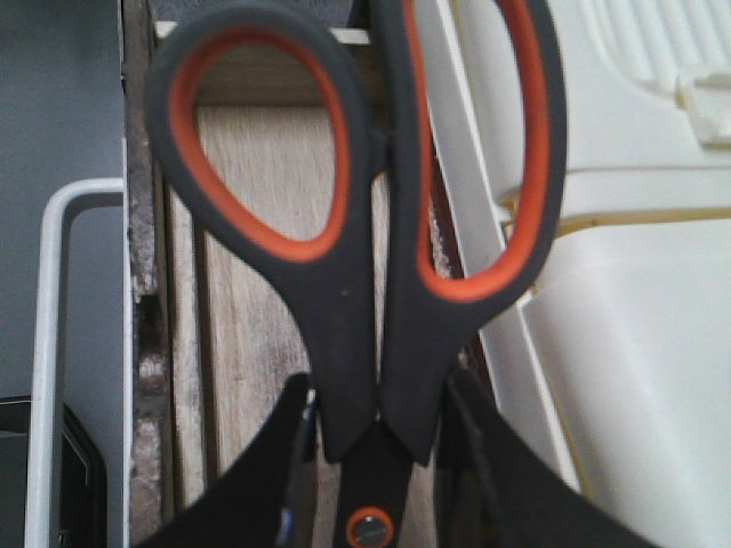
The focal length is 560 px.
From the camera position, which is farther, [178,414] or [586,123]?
[178,414]

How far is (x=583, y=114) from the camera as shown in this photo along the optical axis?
0.549 ft

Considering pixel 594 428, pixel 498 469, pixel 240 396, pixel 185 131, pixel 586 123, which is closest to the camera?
pixel 498 469

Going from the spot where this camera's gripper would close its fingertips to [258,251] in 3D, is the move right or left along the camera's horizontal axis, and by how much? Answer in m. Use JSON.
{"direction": "left", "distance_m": 0.022}

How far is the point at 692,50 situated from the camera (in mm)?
184

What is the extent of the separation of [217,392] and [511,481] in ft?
0.61

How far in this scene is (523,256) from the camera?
0.355 feet

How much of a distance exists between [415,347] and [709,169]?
119 mm

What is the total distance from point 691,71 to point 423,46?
91mm

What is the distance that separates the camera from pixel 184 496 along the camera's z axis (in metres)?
0.19

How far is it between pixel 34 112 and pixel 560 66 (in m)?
1.55

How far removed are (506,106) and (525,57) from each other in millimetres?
78

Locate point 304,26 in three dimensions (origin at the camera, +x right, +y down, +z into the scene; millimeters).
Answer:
(-11, -40, 95)

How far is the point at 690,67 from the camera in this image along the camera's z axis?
18.1 cm

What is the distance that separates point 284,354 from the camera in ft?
0.84

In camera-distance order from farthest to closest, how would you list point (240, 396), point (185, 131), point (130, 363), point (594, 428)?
1. point (240, 396)
2. point (130, 363)
3. point (594, 428)
4. point (185, 131)

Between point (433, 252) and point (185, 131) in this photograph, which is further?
point (433, 252)

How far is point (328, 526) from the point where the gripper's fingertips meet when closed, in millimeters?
69

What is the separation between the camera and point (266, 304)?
0.26 metres

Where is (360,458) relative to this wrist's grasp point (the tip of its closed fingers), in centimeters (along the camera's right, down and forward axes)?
(-0.3, 1.0, 0.2)

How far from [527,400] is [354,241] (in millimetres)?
87

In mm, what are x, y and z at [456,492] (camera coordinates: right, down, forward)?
(13, 35, 85)

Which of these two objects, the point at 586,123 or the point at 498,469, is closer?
the point at 498,469

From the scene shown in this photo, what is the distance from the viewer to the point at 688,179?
0.17 metres

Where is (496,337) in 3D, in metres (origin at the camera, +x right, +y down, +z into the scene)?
(0.040, 0.024, 0.177)

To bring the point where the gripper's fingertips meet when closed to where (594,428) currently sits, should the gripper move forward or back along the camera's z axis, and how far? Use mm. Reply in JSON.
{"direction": "forward", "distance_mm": 23}

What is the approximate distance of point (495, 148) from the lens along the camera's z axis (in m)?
0.17
